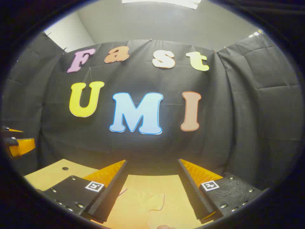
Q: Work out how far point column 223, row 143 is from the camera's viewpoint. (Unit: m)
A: 0.613m
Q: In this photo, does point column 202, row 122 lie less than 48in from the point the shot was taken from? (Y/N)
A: Y
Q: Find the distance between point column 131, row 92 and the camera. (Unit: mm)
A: 703mm
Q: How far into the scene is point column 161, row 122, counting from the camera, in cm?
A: 66.1cm
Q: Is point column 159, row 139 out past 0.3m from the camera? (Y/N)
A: Y
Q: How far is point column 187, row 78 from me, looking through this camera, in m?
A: 0.743m
